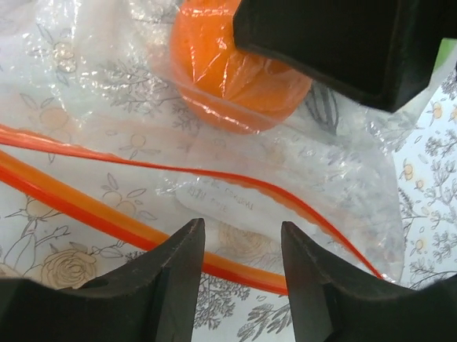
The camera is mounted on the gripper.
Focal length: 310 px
Q: Depth to the orange fruit at [228, 79], please. Give it in inches.
A: 5.4 inches
